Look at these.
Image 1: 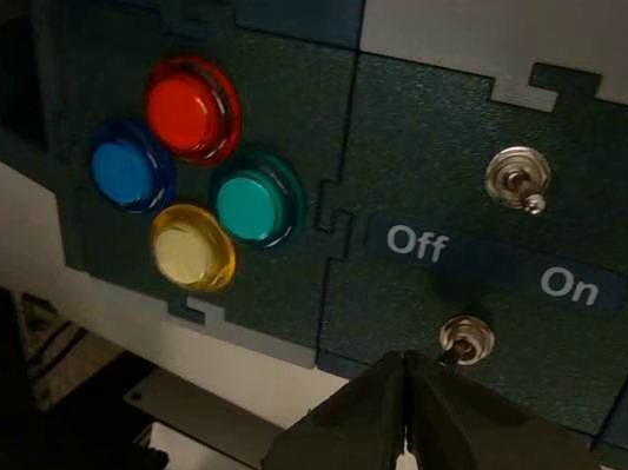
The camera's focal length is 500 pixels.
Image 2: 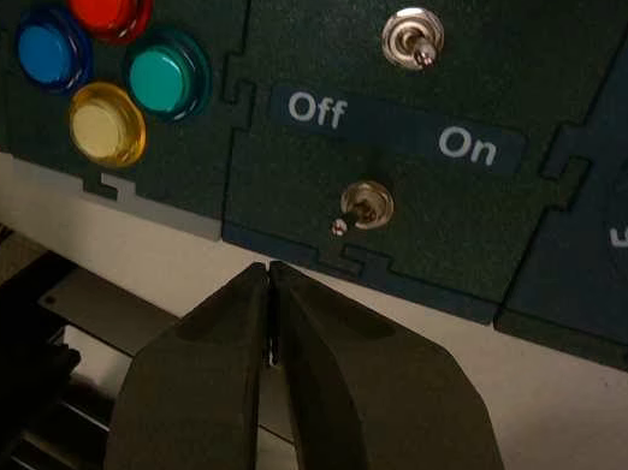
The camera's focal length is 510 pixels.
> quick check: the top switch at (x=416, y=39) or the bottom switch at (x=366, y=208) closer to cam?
top switch
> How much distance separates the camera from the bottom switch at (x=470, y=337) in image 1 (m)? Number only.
0.157
